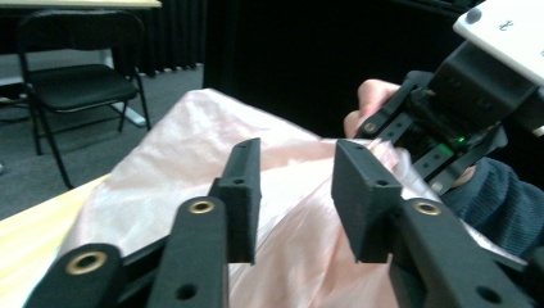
**Question:** What depth does the camera see the spot at [191, 31] at? Tell me briefly.
**Answer:** 262.9 cm from the camera.

**Question:** Say which is more distant from the camera: the spot at [503, 77] or the spot at [417, 13]. Answer in a sentence.
**Answer:** The spot at [417, 13] is the farther one.

**Question:** Tell me whether the spot at [68, 40] is closer to the camera than the spot at [95, 131].
**Answer:** yes

**Question:** Is the spot at [202, 42] located more distant from the camera compared to the spot at [23, 282]?
**Answer:** yes

